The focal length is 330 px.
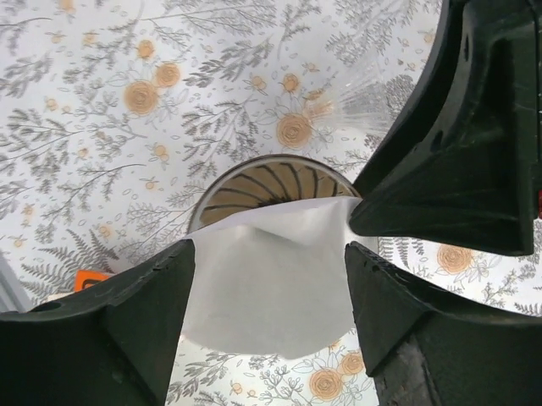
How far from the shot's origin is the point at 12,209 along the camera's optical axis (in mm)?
393

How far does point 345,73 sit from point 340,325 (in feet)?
0.987

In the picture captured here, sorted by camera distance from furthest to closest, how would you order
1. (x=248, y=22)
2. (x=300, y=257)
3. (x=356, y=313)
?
(x=248, y=22), (x=300, y=257), (x=356, y=313)

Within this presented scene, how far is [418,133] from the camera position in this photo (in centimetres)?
16.1

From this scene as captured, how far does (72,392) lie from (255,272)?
0.349ft

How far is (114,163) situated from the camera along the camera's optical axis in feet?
1.273

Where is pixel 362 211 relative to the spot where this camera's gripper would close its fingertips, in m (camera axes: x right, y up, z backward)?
(0.047, 0.016, -0.016)

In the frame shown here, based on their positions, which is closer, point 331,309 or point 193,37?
point 331,309

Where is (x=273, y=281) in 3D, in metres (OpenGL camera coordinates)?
(0.001, -0.039, -0.170)

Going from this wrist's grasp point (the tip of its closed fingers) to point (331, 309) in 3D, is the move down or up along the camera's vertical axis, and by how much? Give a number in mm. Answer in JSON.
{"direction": "down", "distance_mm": 34}

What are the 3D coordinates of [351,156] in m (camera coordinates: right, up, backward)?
(0.092, 0.058, -0.381)

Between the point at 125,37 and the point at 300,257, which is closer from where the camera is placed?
the point at 300,257

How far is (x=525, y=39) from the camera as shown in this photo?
0.258 ft

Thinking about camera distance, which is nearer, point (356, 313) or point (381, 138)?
point (356, 313)

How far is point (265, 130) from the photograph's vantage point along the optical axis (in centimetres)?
38.2

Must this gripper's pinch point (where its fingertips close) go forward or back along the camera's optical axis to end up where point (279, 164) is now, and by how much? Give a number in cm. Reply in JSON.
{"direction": "forward", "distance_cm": 3.7}

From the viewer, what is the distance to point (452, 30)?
4.92 inches

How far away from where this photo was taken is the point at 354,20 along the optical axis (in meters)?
0.374

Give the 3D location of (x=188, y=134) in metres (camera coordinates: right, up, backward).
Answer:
(-0.098, 0.083, -0.384)

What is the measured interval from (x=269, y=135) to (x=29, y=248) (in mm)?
320

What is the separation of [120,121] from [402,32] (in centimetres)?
34.2

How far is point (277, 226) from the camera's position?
15.2 centimetres

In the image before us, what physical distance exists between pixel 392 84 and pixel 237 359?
14.65 inches

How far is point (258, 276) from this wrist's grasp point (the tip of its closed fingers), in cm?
2.5

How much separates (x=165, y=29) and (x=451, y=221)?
37.5 centimetres

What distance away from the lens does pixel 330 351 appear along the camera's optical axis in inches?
15.42

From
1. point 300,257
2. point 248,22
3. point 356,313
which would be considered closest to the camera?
point 356,313
